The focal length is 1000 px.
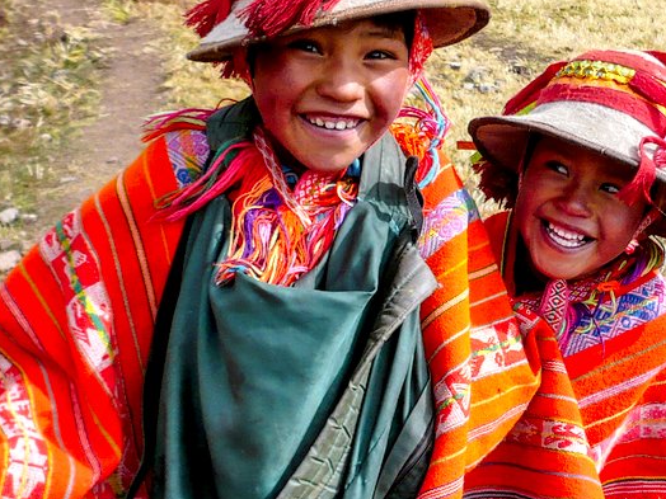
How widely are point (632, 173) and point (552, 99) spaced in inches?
9.8

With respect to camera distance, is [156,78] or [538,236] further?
[156,78]

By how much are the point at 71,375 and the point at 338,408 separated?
511 millimetres

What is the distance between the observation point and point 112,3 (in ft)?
33.5

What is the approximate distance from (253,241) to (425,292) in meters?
0.33

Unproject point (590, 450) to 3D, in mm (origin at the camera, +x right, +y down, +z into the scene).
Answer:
(565, 440, 2135)

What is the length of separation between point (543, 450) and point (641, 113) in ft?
2.44

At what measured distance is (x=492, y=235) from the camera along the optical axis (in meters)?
2.30

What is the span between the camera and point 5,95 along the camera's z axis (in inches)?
316

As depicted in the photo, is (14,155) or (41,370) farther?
(14,155)

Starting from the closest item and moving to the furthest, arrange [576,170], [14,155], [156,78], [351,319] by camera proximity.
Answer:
[351,319]
[576,170]
[14,155]
[156,78]

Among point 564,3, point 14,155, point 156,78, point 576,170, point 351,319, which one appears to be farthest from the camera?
point 564,3

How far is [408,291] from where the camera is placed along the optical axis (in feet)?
6.07

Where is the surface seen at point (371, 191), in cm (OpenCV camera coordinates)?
(8, -11, 199)

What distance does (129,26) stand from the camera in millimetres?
9756

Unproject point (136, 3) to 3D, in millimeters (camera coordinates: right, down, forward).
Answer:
(-1891, -2382, 10338)

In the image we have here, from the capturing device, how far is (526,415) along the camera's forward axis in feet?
6.94

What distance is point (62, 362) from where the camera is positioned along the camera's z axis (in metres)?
1.92

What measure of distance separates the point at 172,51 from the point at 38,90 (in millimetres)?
1384

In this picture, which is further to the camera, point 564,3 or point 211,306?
point 564,3

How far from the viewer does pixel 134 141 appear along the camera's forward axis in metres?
7.34

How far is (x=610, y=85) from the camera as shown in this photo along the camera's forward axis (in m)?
2.15

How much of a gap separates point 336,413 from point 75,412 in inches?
19.2
